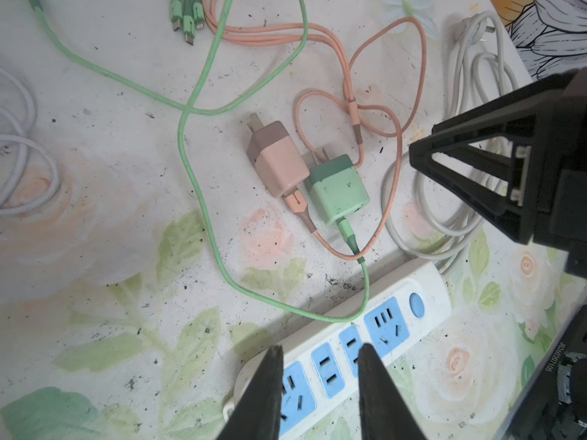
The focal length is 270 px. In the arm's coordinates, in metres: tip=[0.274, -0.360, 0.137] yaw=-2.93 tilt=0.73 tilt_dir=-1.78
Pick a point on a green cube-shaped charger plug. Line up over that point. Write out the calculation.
Green cube-shaped charger plug: pixel (332, 183)
Where the gripper would land: (267, 307)
Gap right in the image ≈ 0.047 m
Gap up in the image ≈ 0.094 m
Image right, in the arm's axes = (cos(yaw), sin(yaw)) = (cos(-2.93), sin(-2.93)) = (-0.978, -0.210)
Image up, in the arm's axes = (-sin(yaw), cos(yaw)) = (0.210, -0.978)
Move = gap right × image right + gap up × image up = 0.047 × (-0.978, -0.210) + 0.094 × (0.210, -0.978) = (-0.026, -0.102) m
New position = tip + move = (0.274, -0.360) + (-0.026, -0.102) = (0.248, -0.462) m
Distance to move = √((-0.026)² + (-0.102)²) = 0.105 m
Lined up before moving (within 0.02 m)? 0.105 ≥ 0.02, so no
